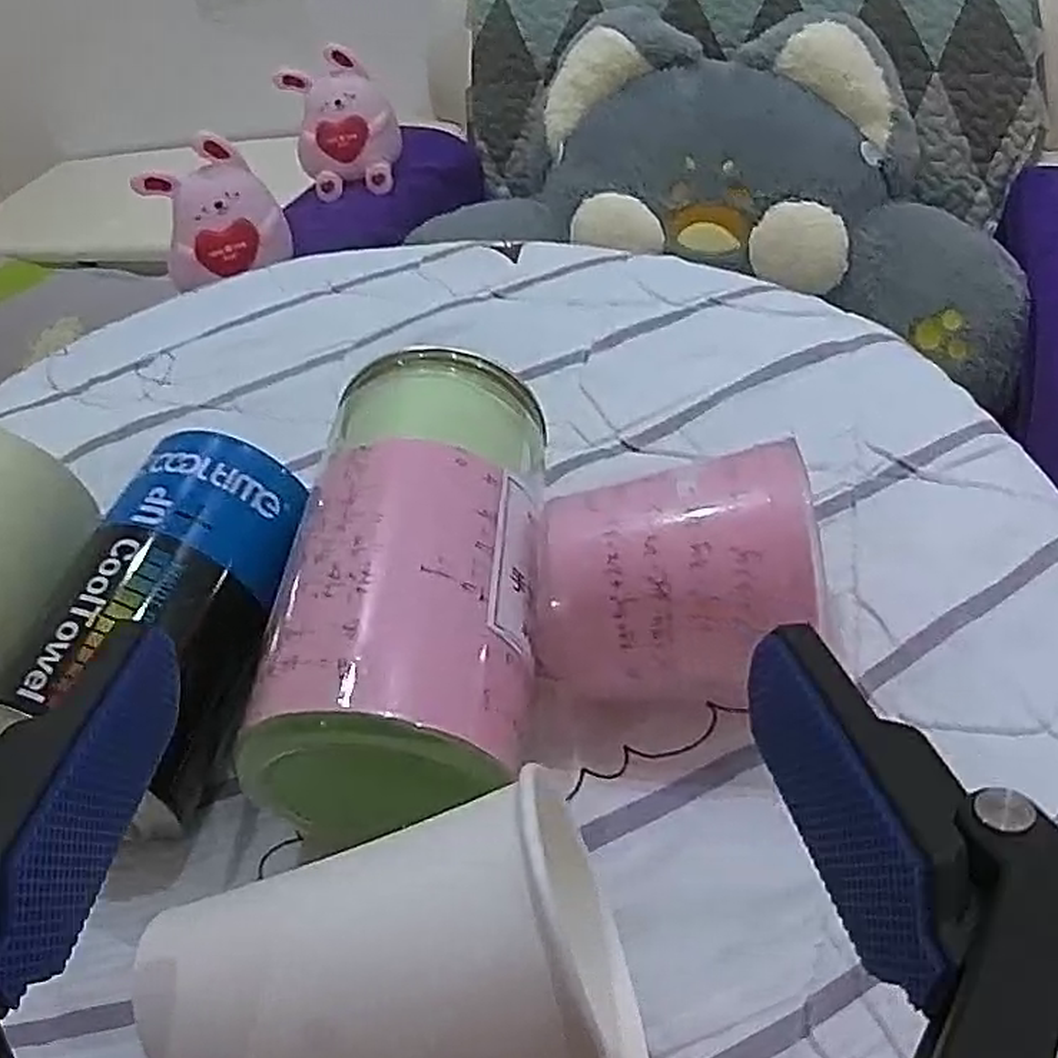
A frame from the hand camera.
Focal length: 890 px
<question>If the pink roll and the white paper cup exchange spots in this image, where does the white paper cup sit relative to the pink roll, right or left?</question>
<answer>right</answer>
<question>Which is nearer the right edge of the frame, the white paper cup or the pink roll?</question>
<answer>the pink roll</answer>
